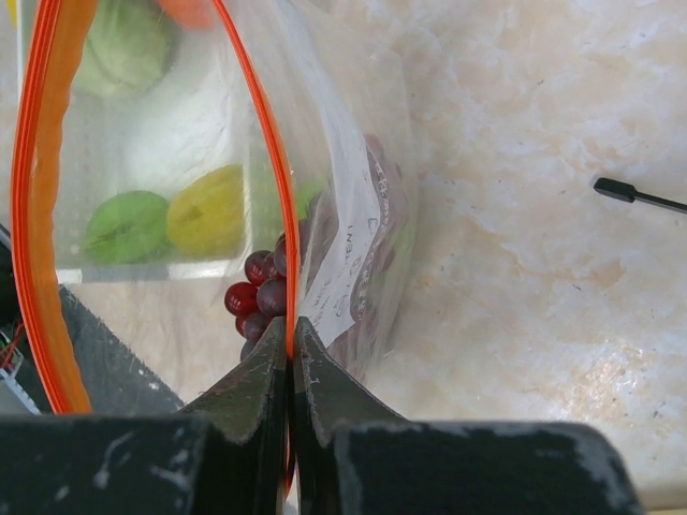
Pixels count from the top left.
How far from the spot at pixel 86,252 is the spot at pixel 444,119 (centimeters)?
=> 30.3 centimeters
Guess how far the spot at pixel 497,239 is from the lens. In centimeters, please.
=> 32.4 centimeters
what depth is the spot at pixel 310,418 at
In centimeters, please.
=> 7.3 centimeters
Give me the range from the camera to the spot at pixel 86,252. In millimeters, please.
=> 370 millimeters
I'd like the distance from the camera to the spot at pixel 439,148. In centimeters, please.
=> 33.6 centimeters
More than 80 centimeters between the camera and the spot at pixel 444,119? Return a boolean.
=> false
